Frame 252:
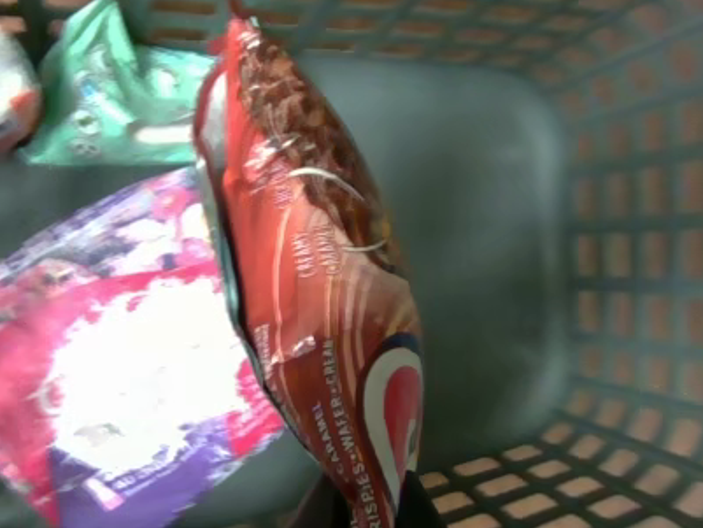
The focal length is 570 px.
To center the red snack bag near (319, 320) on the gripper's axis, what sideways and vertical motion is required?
0.4 cm to the left / 3.7 cm up
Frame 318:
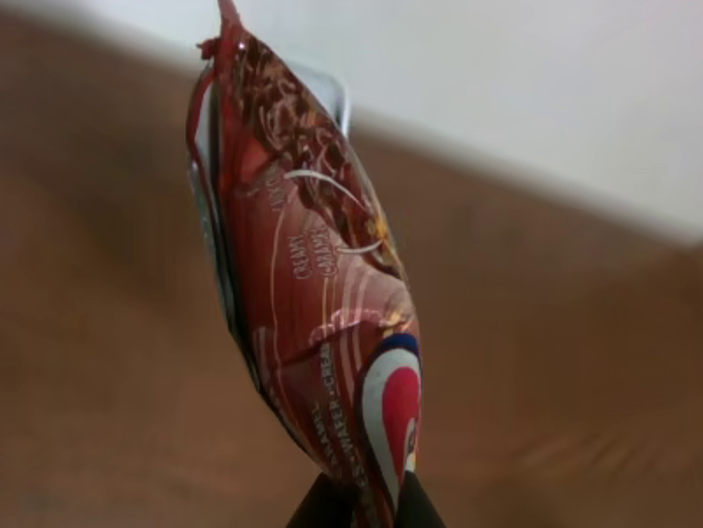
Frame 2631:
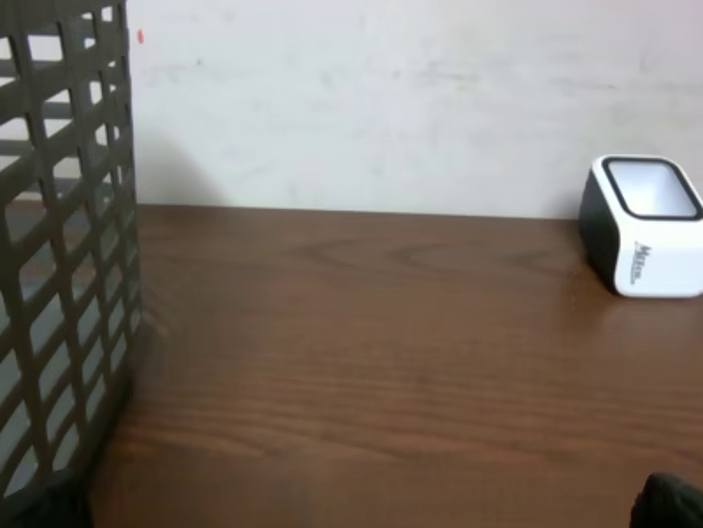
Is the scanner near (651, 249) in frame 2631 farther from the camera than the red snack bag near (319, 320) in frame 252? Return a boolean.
true
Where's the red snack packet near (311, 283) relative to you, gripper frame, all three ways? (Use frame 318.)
0.6 cm to the left / 3.8 cm up / 0.4 cm forward
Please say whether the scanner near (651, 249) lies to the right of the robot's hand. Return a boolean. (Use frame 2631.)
true
